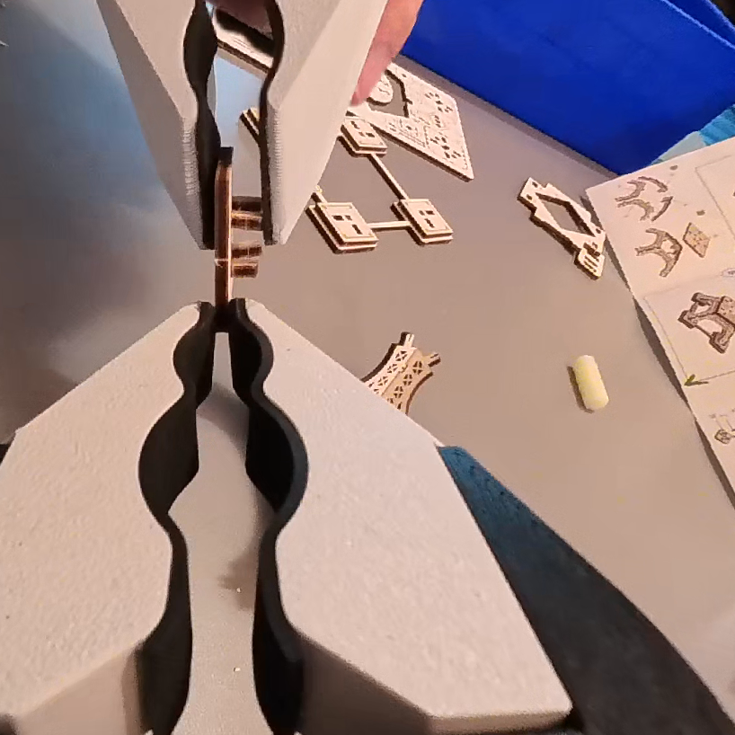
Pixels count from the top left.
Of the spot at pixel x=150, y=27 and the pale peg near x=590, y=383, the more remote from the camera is the pale peg near x=590, y=383.
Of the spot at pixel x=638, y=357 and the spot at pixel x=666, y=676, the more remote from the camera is the spot at pixel x=638, y=357.
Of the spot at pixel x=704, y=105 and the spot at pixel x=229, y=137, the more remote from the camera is the spot at pixel x=704, y=105.
